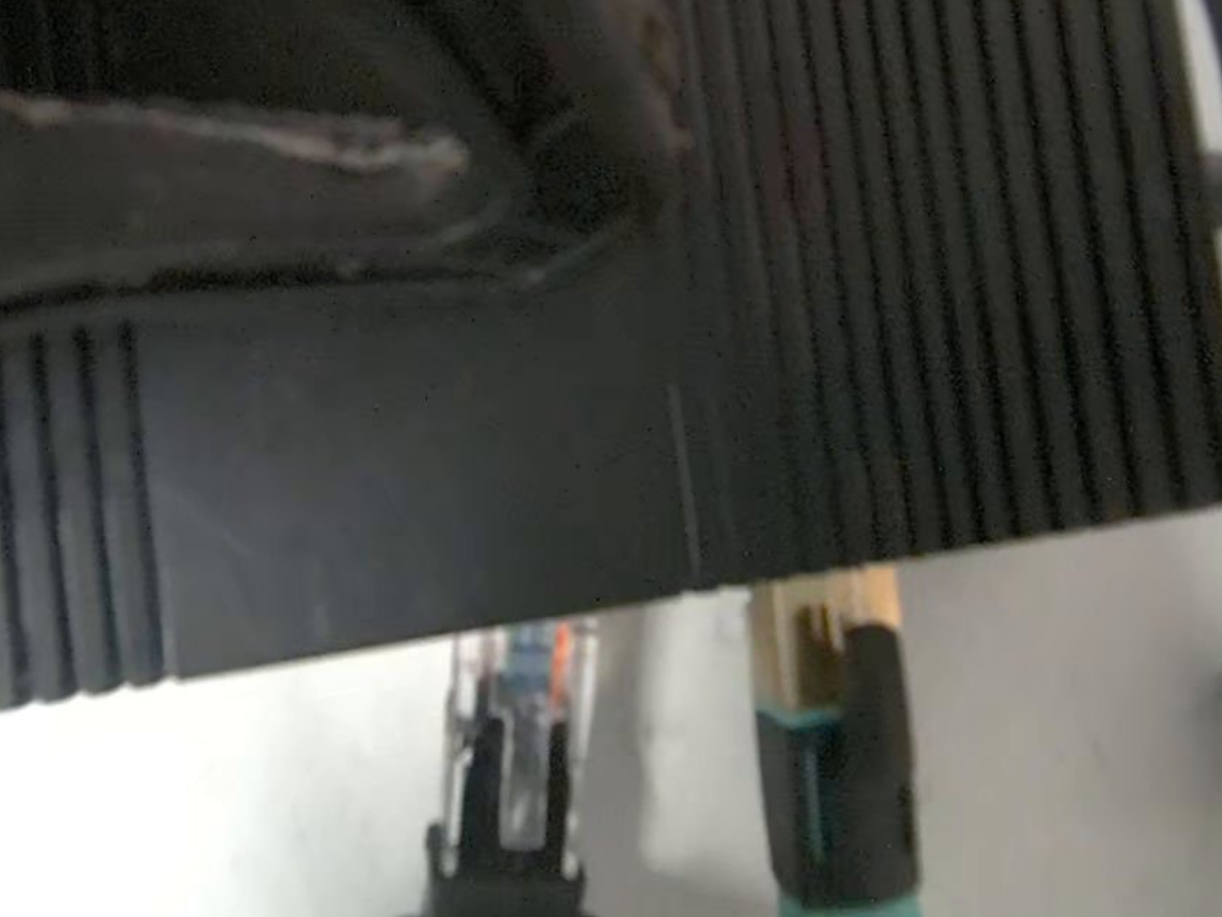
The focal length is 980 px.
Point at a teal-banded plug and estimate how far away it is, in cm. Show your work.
Pixel: (823, 641)
Opposite edges: (762, 781), (912, 767)
Apparent size = sqrt((912 - 762)**2 + (781 - 767)**2) = 151 px
Actual size ~ 1.3 cm
Distance from the camera = focal length * actual size / apparent size = 980 * 1.3 / 151 = 8.4 cm
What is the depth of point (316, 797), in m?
0.098
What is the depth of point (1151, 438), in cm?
8.4
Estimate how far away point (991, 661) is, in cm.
11.0
